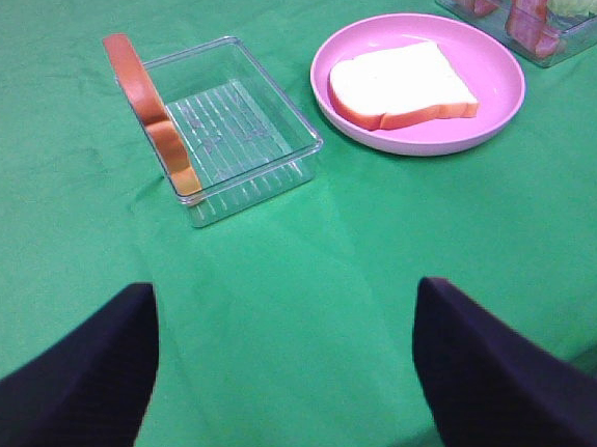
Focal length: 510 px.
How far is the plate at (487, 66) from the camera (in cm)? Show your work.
Real span ≈ 20.7 cm
Edge pixels: (311, 85), (524, 85)
Apparent span = 524 - 311 = 213 px
Depth = focal length · real span / apparent span = 510 · 20.7 / 213 = 49.6 cm
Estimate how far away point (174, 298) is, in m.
0.40
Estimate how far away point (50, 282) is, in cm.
41.3
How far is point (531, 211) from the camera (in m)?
0.44
